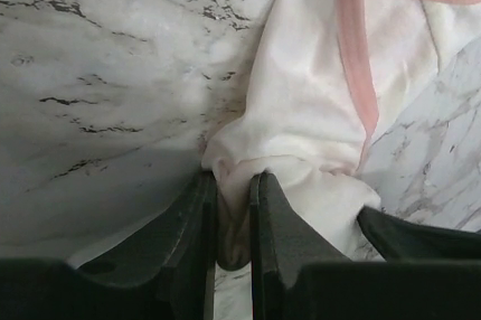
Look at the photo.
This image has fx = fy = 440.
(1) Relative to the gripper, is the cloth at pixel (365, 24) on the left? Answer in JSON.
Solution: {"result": false}
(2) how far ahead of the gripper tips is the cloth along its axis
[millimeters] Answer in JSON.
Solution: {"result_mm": 48}
